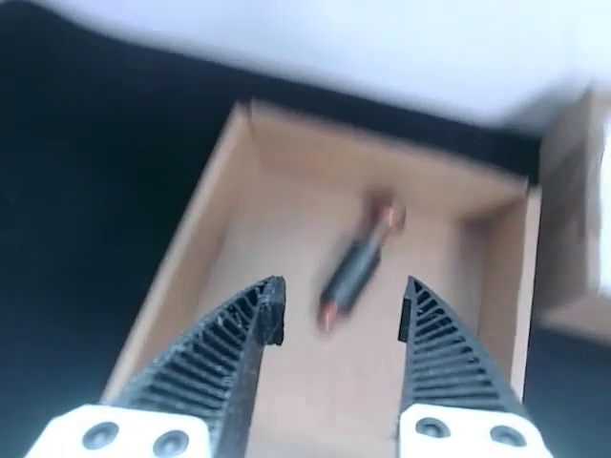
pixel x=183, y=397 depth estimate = 85 mm
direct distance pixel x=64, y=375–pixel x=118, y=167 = 112 mm
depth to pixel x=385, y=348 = 205 mm
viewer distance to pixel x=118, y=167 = 246 mm
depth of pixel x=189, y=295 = 197 mm
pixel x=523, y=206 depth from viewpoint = 208 mm
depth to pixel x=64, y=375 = 201 mm
